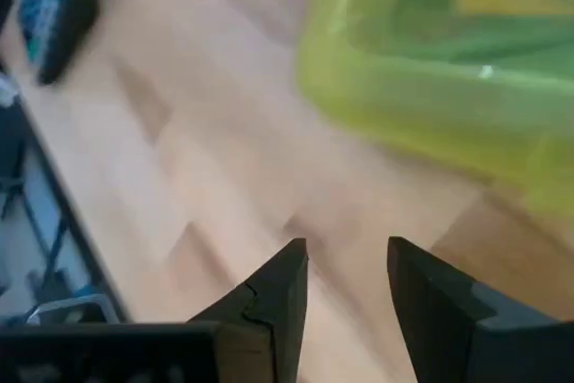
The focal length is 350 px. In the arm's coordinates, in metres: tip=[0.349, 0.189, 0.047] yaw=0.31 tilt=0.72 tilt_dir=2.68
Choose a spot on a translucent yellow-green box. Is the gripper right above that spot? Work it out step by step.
Translucent yellow-green box: pixel (483, 97)
Where the gripper would land: (407, 246)
Offset right in the picture: about 0.034 m
Offset up in the picture: about 0.061 m
Picture right, in the arm's axes = (cos(yaw), sin(yaw)) = (cos(0.31), sin(0.31)) = (0.952, 0.305)
Picture up, in the arm's axes = (-sin(yaw), cos(yaw)) = (-0.305, 0.952)
Move = offset right * picture right + offset up * picture up = 0.034 * (0.952, 0.305) + 0.061 * (-0.305, 0.952) = (0.014, 0.068) m
Target = tip + move = (0.349, 0.189) + (0.014, 0.068) = (0.363, 0.257) m
Distance to move = sqrt(0.014^2 + 0.068^2) = 0.069 m
Lined up (within 0.02 m)? 0.069 >= 0.02, so no
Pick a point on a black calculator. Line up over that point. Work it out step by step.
Black calculator: pixel (52, 33)
Where the gripper would land: (407, 246)
Offset right in the picture: about -0.303 m
Offset up in the picture: about 0.180 m
Picture right, in the arm's axes = (cos(yaw), sin(yaw)) = (cos(0.31), sin(0.31)) = (0.952, 0.305)
Picture up, in the arm's axes = (-sin(yaw), cos(yaw)) = (-0.305, 0.952)
Move = offset right * picture right + offset up * picture up = -0.303 * (0.952, 0.305) + 0.180 * (-0.305, 0.952) = (-0.343, 0.079) m
Target = tip + move = (0.349, 0.189) + (-0.343, 0.079) = (0.006, 0.268) m
Distance to move = sqrt((-0.343)^2 + 0.079^2) = 0.352 m
Lined up already (within 0.02 m)? 0.352 >= 0.02, so no
